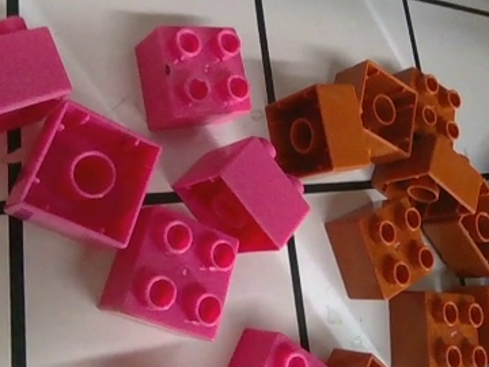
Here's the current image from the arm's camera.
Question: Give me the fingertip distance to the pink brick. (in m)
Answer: 0.067

